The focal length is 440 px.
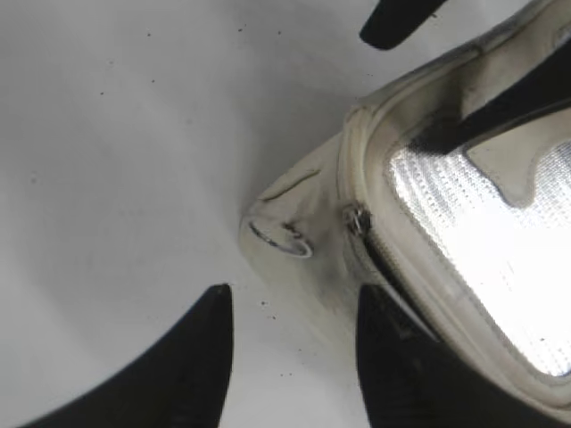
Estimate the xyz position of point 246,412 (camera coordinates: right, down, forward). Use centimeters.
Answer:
(-2.4, 13.3, 27.7)

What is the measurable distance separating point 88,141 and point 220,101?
0.091 m

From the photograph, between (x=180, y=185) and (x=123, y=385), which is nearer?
(x=123, y=385)

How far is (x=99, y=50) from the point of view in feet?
0.941

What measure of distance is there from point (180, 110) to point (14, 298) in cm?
14.9

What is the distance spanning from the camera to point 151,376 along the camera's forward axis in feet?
0.248

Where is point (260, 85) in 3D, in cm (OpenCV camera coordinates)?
(-1.8, -8.4, 32.3)

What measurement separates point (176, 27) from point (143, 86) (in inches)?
2.01

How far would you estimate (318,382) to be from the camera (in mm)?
297

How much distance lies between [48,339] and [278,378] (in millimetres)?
140

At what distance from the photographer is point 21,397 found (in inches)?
9.33

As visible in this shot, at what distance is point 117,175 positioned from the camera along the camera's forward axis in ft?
0.905

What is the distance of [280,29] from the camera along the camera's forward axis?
33.6 centimetres

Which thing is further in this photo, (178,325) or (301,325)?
(301,325)

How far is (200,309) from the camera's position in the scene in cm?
10.1

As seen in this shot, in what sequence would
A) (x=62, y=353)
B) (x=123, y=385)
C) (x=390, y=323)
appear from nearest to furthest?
(x=123, y=385)
(x=390, y=323)
(x=62, y=353)

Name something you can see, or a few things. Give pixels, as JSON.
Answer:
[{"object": "ring", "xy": [281, 242]}]

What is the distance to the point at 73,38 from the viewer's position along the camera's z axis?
0.927 feet
